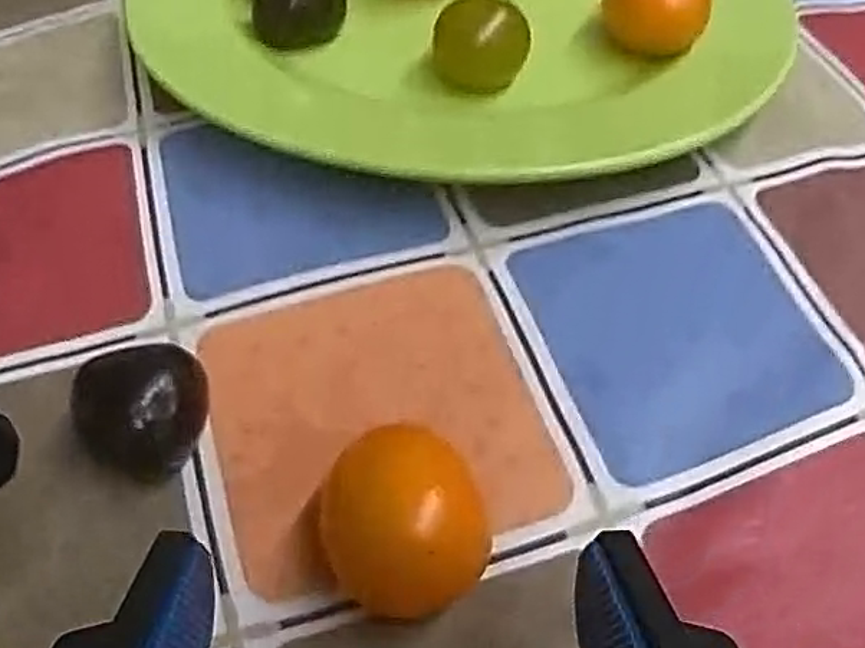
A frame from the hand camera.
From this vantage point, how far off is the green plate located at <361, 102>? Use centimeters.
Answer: 24.0
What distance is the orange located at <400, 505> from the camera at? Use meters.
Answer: 0.148
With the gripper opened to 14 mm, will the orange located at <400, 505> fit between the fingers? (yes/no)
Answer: No
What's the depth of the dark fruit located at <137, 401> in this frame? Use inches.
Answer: 6.6
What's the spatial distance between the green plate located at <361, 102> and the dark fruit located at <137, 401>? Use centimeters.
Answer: 11.2
